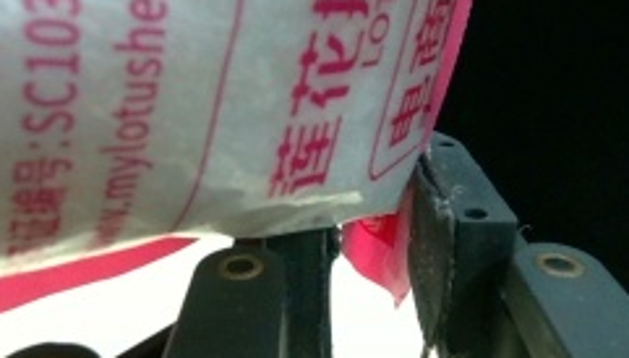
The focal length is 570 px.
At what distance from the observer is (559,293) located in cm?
6.8

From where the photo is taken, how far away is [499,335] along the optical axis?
0.079 meters

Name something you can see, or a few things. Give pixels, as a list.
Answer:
- plastic bag (63, 19)

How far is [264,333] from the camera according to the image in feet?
0.200

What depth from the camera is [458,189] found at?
0.083 meters

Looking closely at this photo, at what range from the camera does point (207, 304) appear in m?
0.066

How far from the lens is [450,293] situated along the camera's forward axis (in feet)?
0.258

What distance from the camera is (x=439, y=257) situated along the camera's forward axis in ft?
0.266
